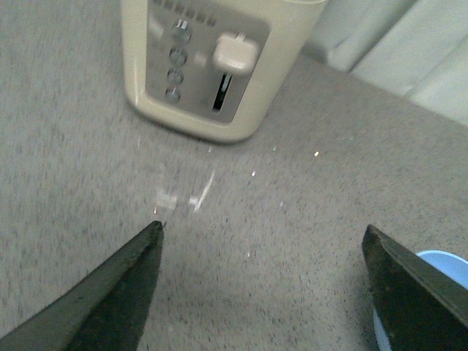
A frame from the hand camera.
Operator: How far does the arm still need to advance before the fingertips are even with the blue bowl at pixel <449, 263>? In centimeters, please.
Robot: Around 12.1 centimeters forward.
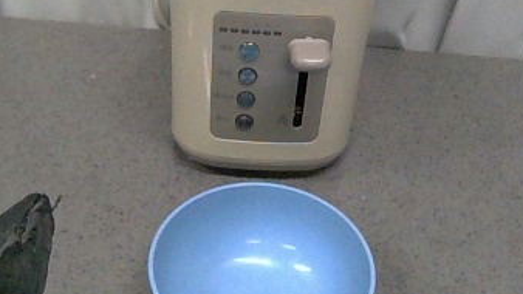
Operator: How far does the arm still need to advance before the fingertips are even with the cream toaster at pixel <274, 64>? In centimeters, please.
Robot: Around 32.3 centimeters forward.
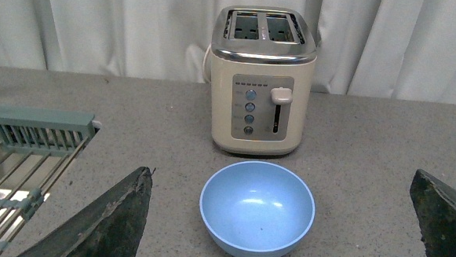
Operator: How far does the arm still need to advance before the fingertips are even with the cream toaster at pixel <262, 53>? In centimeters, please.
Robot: Around 32.8 centimeters forward.
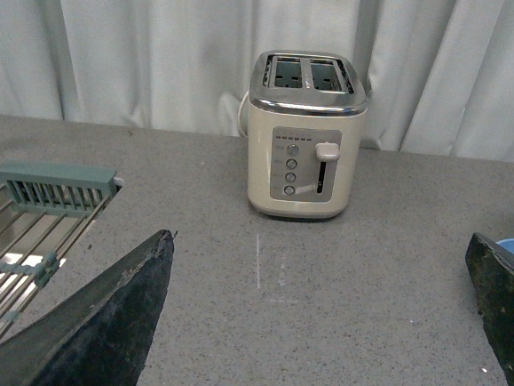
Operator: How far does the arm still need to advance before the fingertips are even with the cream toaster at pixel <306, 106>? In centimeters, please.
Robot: Around 32.4 centimeters forward.
